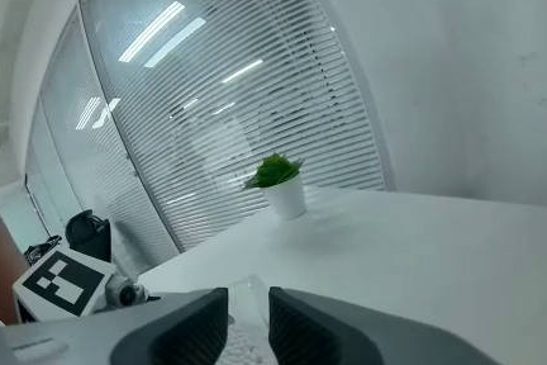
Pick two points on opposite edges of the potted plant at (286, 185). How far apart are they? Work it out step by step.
Real size ≈ 14.0 cm
Opposite edges: (260, 163), (304, 200)
Size in pixels = √((304 - 260)² + (200 - 163)²) = 57 px
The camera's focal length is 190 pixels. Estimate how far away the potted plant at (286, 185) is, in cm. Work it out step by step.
Depth = focal length × real size / size in pixels = 190 × 14.0 / 57 = 46.7 cm
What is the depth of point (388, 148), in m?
0.522
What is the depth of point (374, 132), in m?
0.528
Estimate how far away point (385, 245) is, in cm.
25.2
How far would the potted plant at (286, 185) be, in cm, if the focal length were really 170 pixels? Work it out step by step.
Depth = focal length × real size / size in pixels = 170 × 14.0 / 57 = 41.8 cm
